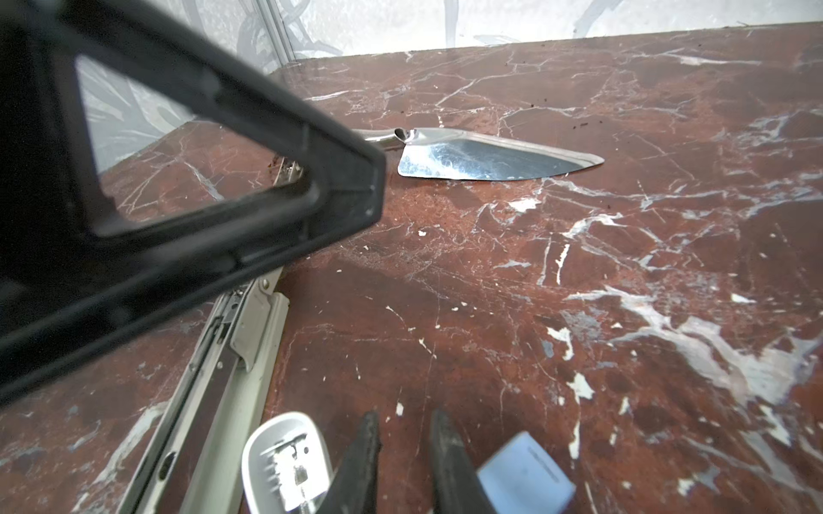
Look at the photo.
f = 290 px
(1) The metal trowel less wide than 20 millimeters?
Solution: Nope.
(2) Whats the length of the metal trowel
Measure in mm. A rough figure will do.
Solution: 162 millimeters.
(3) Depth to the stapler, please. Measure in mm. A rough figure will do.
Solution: 146 millimeters.
